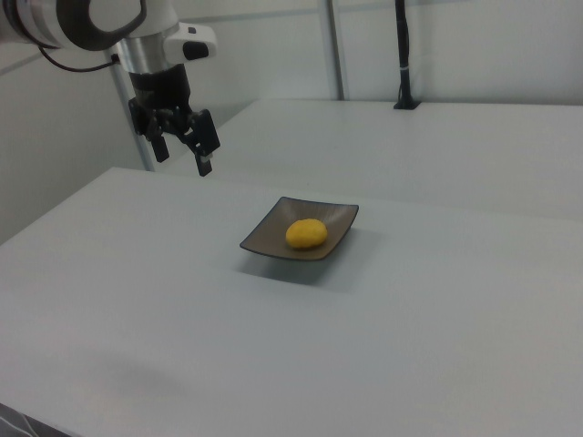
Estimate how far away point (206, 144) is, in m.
0.776
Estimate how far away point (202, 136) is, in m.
0.768
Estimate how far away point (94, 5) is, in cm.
59.6
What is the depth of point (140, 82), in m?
0.736
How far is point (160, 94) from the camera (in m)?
0.743
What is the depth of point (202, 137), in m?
0.769
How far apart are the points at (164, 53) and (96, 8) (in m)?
0.122
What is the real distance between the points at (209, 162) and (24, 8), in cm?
30.8
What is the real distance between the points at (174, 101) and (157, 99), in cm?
2.3
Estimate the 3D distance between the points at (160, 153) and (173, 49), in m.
0.202
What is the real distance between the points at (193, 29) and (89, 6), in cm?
17.2
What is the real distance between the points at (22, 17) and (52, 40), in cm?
4.0
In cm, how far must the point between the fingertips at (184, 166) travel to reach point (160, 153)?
4.6
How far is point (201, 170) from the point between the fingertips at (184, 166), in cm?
5.1
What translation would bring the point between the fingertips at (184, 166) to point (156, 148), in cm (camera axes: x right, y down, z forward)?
-4.4, -2.7, 0.1
